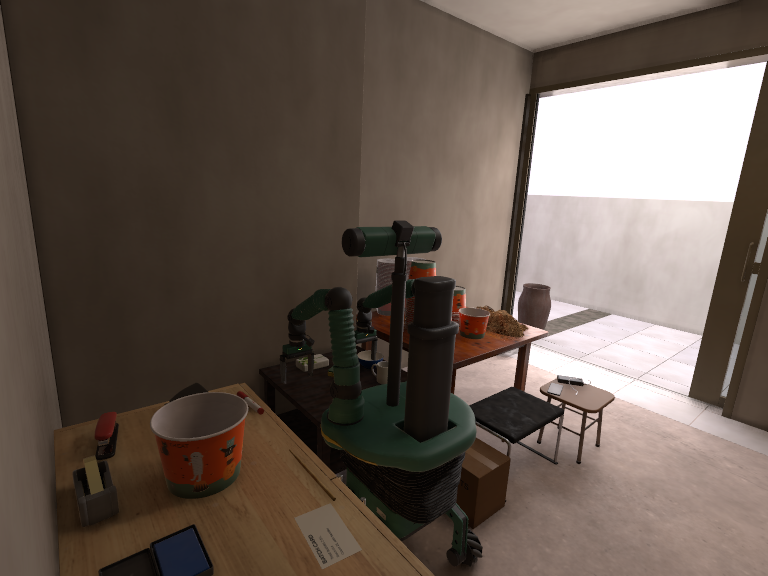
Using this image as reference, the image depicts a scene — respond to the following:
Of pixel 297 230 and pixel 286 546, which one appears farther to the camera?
pixel 297 230

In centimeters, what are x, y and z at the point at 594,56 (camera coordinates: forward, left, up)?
(326.0, -168.5, 185.3)

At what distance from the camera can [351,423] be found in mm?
1404

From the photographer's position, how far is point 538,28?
312.6cm

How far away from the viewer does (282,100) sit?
6.600 ft

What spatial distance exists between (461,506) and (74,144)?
2.167m

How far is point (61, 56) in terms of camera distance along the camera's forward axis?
1476mm

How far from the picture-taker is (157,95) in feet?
5.521

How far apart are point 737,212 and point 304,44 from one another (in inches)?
117.30

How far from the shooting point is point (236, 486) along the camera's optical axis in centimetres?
85.0

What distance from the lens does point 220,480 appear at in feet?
2.708

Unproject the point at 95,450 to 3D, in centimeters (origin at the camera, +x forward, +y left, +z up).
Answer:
(94.2, 66.8, -37.6)

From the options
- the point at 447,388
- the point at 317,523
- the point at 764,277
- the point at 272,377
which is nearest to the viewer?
the point at 317,523

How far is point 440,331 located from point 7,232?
40.15 inches

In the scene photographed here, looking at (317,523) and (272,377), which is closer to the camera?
(317,523)

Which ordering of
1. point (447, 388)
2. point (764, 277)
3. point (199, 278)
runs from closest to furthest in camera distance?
1. point (447, 388)
2. point (199, 278)
3. point (764, 277)

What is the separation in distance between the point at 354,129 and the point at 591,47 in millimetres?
2318

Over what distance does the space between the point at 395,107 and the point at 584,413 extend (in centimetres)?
226.3

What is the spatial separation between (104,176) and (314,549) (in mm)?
1626

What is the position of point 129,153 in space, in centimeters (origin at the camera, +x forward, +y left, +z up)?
(166.3, 103.9, 54.9)

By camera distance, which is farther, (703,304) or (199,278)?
(703,304)

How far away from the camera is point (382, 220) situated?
9.672 ft

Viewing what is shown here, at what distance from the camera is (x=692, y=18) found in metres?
2.759
